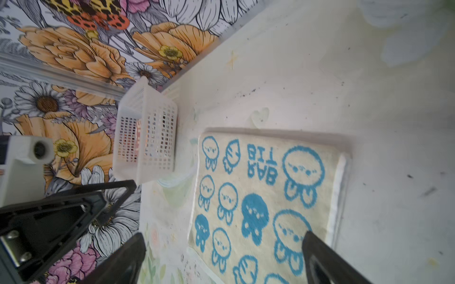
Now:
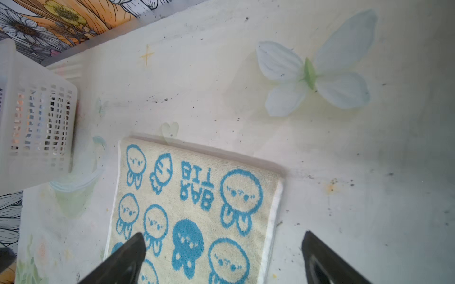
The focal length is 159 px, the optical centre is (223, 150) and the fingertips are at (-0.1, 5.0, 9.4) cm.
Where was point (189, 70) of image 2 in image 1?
[275, 57]
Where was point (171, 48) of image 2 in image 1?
[255, 45]
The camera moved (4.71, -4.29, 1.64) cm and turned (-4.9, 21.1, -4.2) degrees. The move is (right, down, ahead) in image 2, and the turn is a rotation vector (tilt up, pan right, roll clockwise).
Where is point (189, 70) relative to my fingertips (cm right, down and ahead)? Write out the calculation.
In image 1: (275, 57)
Lens distortion: small
With the camera's turn undone = (275, 57) rotated by (4.9, -21.1, 4.2) degrees = (223, 46)
Shift in x = 223 - 189 = 34 px
Pixels from centre = 223 - 223 = 0 px
Depth = (focal length * move right - pixels from centre * move ahead) / shift = (159 * 4.71 - 0 * 1.64) / 34 = (748.89 - 0) / 34 = 748.89 / 34 = 22.0 cm
Right of the camera: about -4.6 cm
Down from the camera: about -10.3 cm
From the fingertips = (right, down, depth) - fingertips = (-4.6, -10.3, 22.0) - (-0.1, 5.0, 9.4) = (-4.5, -15.3, 12.6) cm
Is that point where the fingertips would close? no
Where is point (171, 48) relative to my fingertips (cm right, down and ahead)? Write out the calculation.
In image 1: (255, 45)
Lens distortion: small
With the camera's turn undone = (255, 45) rotated by (4.9, -21.1, 4.2) degrees = (204, 27)
Shift in x = 204 - 171 = 33 px
Pixels from centre = 204 - 223 = -19 px
Depth = (focal length * move right - pixels from centre * move ahead) / shift = (159 * 4.71 - (-19) * 1.64) / 33 = (748.89 - (-31.16)) / 33 = 780.05 / 33 = 23.6 cm
Right of the camera: about -7.6 cm
Down from the camera: about -14.1 cm
From the fingertips = (right, down, depth) - fingertips = (-7.6, -14.1, 23.6) - (-0.1, 5.0, 9.4) = (-7.5, -19.1, 14.2) cm
Is that point where the fingertips would close? no
